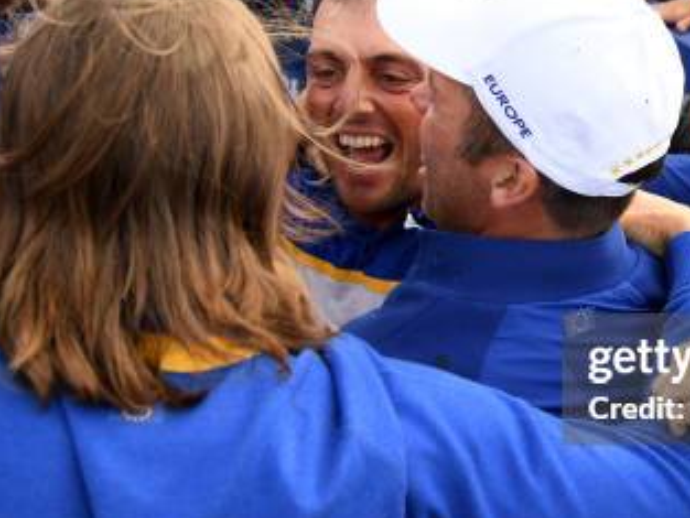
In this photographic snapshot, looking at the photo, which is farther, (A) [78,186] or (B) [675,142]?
(B) [675,142]

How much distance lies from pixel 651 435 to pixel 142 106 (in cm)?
72

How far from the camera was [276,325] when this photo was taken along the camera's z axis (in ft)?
4.44

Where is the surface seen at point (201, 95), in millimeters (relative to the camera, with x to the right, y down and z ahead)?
(-144, -164, 1297)

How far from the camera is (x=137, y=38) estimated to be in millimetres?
1291

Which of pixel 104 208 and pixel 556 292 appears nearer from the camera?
pixel 104 208

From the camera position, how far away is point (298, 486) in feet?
4.13

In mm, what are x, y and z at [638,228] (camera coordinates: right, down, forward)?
(474, -50, 2044)

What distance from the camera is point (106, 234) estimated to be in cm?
132

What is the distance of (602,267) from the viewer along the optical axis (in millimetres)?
1771

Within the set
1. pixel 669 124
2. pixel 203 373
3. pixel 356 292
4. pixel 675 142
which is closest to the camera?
pixel 203 373

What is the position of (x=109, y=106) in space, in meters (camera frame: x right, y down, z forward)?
(-0.23, -0.15, 1.28)

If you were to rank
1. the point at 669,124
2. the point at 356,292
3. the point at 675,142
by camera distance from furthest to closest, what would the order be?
the point at 675,142 → the point at 356,292 → the point at 669,124

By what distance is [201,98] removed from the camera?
1.30m

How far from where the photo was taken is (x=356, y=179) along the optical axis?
232cm

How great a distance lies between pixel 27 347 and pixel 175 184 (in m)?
0.21

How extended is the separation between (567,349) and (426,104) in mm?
611

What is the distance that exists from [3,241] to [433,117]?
0.72 metres

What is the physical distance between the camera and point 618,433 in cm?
151

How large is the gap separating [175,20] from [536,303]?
0.67m

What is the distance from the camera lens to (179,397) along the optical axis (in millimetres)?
1269

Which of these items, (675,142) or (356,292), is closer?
(356,292)

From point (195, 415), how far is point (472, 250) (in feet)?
1.96
